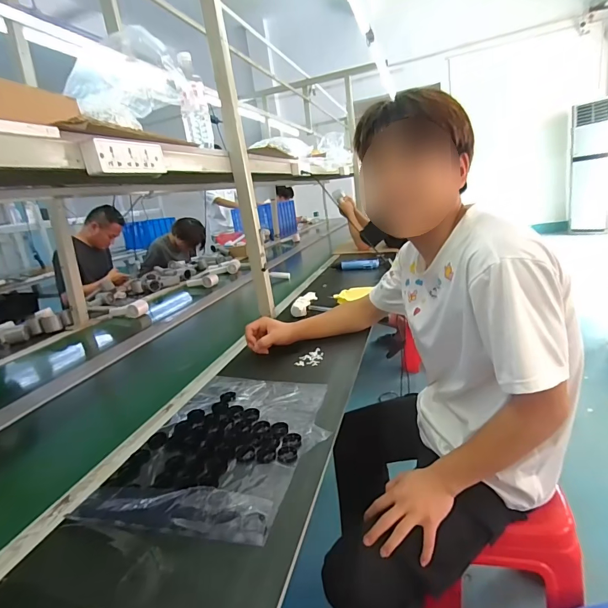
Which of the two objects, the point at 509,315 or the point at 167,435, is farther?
the point at 167,435

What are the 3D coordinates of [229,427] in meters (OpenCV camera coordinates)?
(-0.126, 0.207, 0.643)

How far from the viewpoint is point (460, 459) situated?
669 millimetres

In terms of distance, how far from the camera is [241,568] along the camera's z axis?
402 mm

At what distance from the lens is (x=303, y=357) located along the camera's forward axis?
2.899ft

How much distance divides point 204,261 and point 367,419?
1549mm

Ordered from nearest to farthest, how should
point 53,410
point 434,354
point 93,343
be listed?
1. point 434,354
2. point 53,410
3. point 93,343

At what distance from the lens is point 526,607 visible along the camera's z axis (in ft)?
3.211

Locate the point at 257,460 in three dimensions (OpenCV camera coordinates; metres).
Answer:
(-0.068, 0.229, 0.558)

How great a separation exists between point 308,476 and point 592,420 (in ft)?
5.898

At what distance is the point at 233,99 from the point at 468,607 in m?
1.486

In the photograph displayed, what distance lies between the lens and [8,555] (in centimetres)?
43.4

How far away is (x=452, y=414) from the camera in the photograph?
787mm

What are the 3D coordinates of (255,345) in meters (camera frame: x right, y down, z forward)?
(-0.112, 0.097, 0.890)

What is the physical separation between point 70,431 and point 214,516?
1.028m

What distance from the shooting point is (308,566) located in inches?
41.66

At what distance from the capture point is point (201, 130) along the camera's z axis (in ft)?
3.106

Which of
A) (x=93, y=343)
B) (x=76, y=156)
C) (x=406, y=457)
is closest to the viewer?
(x=76, y=156)

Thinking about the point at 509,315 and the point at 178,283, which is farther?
the point at 178,283

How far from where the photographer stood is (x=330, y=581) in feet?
2.184

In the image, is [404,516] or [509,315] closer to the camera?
[509,315]

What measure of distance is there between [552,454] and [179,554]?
2.066ft

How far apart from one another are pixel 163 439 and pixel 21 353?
3.021ft
